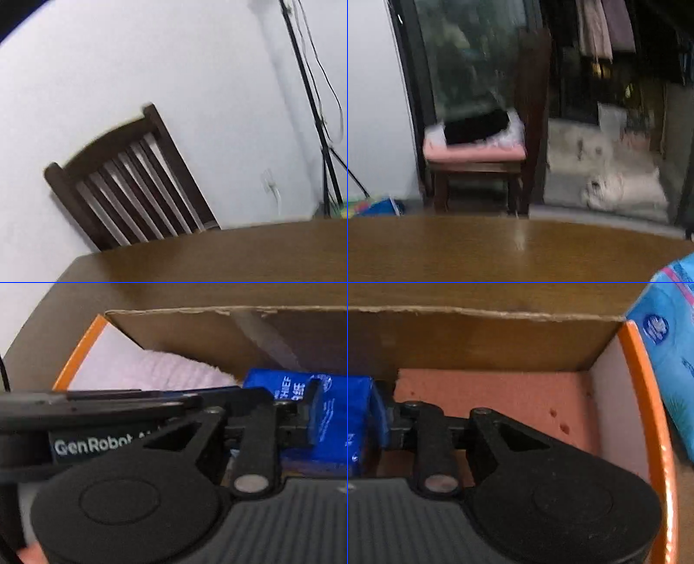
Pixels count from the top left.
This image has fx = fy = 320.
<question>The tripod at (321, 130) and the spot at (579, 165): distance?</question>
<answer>1852 millimetres</answer>
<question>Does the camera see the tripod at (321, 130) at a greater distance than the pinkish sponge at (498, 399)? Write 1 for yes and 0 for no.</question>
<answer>1</answer>
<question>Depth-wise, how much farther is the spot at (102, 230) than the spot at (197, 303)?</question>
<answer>271 millimetres</answer>
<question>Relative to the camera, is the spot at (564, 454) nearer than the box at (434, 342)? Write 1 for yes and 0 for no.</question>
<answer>1</answer>
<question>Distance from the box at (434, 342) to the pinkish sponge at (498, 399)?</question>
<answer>39 millimetres</answer>
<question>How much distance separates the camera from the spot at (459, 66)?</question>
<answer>1129 millimetres</answer>
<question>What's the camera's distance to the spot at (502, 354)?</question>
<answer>132 millimetres</answer>
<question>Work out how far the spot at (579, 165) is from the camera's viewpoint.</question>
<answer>1697 millimetres</answer>
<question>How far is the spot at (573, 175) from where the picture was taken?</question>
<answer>1633 millimetres</answer>
